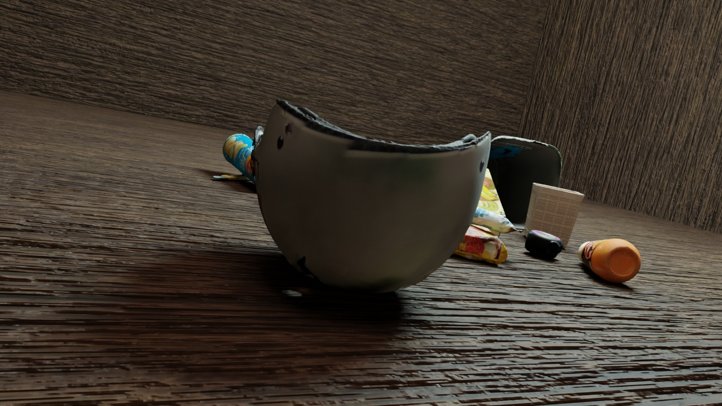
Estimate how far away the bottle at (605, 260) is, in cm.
82.6
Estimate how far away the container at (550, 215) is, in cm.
103.5
